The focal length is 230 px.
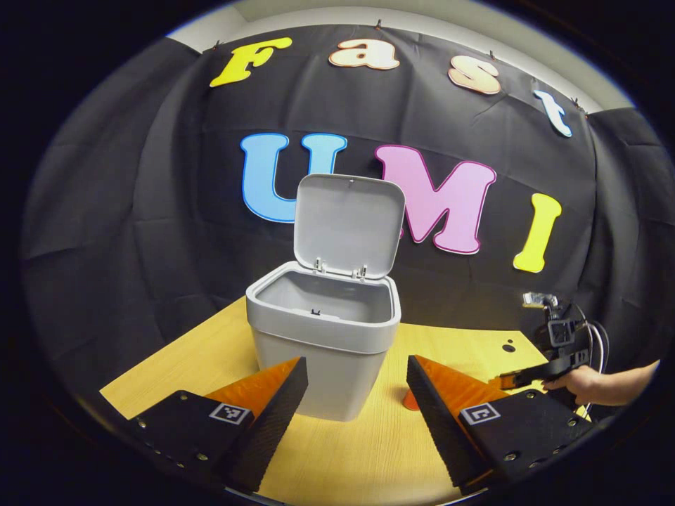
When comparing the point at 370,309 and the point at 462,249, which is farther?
the point at 462,249

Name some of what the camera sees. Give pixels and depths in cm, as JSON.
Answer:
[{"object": "garbage bin", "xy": [321, 337], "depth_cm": 24.9}]

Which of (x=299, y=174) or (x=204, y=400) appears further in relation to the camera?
(x=299, y=174)

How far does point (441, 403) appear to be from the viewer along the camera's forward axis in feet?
0.24

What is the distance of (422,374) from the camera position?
106 mm

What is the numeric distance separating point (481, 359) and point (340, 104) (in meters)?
0.99

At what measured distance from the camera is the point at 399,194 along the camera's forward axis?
0.37 m

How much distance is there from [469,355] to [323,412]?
0.49 meters

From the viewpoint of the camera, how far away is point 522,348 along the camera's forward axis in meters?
0.53

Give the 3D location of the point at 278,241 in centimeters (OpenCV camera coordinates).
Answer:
(-19.1, -4.3, 71.2)

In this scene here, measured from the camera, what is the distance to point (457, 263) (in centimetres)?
62.0

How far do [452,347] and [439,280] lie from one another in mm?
257

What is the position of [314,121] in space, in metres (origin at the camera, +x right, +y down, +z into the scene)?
(-0.078, -0.448, 0.566)

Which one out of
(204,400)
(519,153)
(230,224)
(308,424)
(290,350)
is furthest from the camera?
(230,224)

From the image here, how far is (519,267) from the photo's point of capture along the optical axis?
0.57 metres

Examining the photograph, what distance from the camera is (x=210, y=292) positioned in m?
0.87

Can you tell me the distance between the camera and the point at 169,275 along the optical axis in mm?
742

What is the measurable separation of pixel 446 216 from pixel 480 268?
0.23 meters
